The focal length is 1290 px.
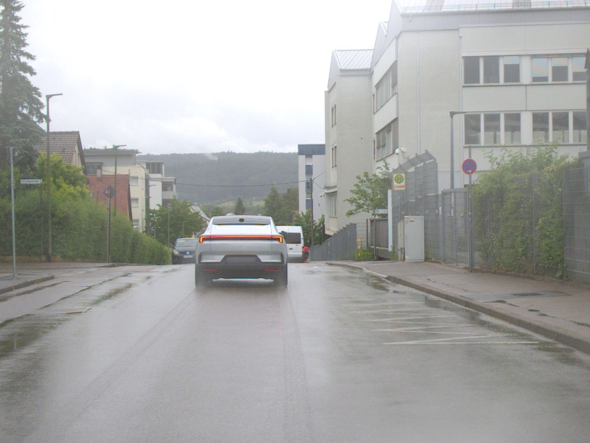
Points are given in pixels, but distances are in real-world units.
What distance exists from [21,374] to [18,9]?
40.5 meters

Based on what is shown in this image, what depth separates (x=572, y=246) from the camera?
936 inches

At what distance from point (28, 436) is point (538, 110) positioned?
65.3 meters

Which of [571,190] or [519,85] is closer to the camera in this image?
[571,190]

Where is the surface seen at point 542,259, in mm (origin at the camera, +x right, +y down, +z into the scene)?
(5073, 778, 26452)

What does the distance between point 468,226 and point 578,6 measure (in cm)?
3871

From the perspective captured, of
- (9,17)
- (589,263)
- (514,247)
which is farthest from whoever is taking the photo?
(9,17)

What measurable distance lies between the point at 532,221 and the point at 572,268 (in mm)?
3881

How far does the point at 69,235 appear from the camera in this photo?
1927 inches

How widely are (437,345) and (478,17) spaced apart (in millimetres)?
59665

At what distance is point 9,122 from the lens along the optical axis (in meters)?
49.5

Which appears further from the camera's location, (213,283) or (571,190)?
(213,283)

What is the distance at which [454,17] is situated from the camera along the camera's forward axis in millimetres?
72570

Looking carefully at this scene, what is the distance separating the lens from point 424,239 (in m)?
42.0

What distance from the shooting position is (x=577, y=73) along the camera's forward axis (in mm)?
76817

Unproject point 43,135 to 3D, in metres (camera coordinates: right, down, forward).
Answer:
(-9.62, -3.27, 49.44)

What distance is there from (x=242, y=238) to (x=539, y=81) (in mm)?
48497

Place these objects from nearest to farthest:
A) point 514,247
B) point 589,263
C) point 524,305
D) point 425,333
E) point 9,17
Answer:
point 425,333
point 524,305
point 589,263
point 514,247
point 9,17

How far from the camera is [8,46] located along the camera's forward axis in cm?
5032

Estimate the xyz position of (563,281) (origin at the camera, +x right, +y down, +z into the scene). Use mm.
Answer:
(5116, 1132, 24572)

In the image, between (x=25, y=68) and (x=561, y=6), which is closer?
(x=25, y=68)

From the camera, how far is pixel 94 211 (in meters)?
54.4

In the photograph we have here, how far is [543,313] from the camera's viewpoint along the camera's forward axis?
60.5 feet
